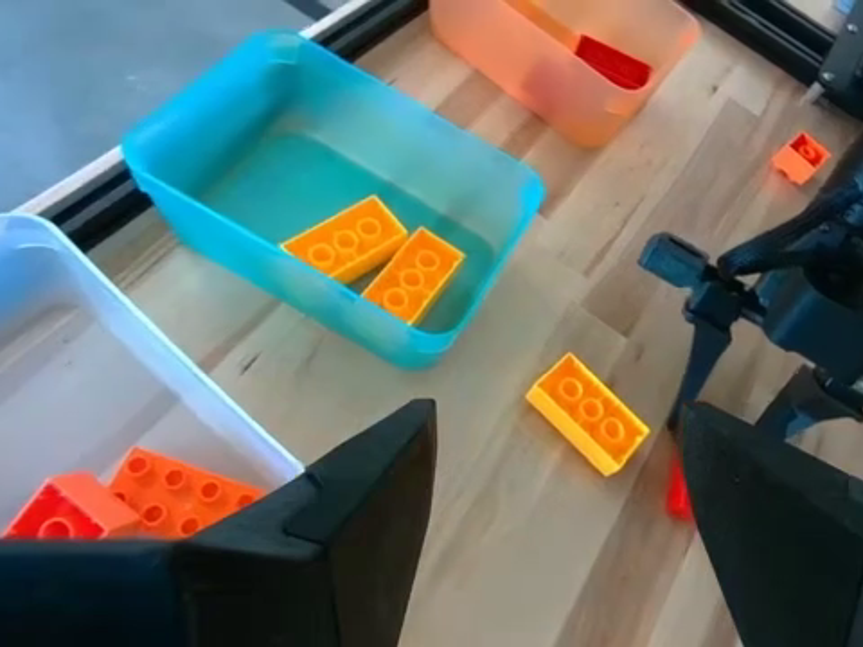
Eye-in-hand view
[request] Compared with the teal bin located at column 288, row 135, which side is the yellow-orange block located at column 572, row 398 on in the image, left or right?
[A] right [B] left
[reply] A
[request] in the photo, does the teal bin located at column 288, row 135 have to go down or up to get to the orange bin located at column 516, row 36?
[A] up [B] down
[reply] A
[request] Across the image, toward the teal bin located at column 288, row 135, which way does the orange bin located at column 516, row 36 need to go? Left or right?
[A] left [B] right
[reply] A
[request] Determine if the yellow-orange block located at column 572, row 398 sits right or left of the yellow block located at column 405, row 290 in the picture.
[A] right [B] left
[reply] A
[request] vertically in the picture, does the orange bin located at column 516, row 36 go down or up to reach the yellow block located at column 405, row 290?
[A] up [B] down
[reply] B
